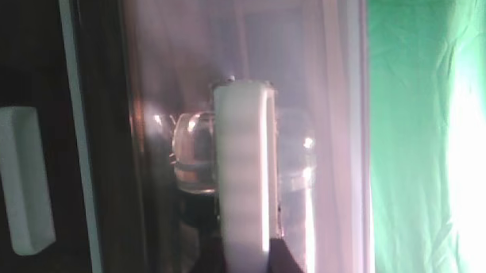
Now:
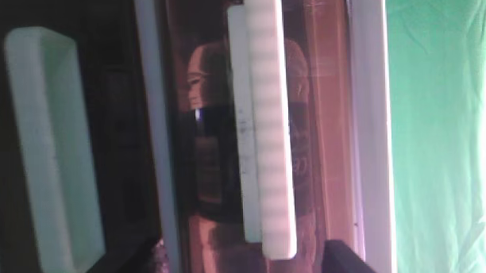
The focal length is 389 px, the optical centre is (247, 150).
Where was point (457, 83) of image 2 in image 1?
[428, 111]
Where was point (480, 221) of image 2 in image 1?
[448, 222]
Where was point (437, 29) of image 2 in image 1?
[412, 67]
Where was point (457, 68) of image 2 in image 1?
[429, 99]
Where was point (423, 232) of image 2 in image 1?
[402, 231]
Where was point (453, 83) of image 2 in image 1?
[426, 111]
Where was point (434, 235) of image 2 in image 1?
[411, 233]
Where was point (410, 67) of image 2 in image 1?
[391, 97]
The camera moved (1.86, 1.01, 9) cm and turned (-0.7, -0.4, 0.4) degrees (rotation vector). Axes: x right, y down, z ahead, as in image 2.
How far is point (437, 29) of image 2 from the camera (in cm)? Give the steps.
Same point in image 1: (412, 67)
Lens distortion: small
With the camera's turn undone = (412, 67) rotated by (0.7, 0.4, -0.4) degrees = (415, 61)
Parallax in y = 61 - 29 = 32 px
Pixels from centre = 61 - 150 = -89 px
Depth = (focal length * move down - pixels from centre * move ahead) / parallax = (389 * 1.01 - (-89) * 9) / 32 = (392.89 - (-801)) / 32 = 1193.89 / 32 = 37.3 cm
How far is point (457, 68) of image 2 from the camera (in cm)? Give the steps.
Same point in image 1: (429, 99)
Lens distortion: small
With the camera's turn undone = (429, 99) rotated by (0.7, 0.4, -0.4) degrees = (432, 93)
Parallax in x = 432 - 457 = -25 px
Pixels from centre = 432 - 247 = 185 px
Depth = (focal length * move right - pixels from centre * move ahead) / parallax = (389 * 1.86 - 185 * 9) / (-25) = (723.54 - 1665) / (-25) = -941.46 / (-25) = 37.7 cm
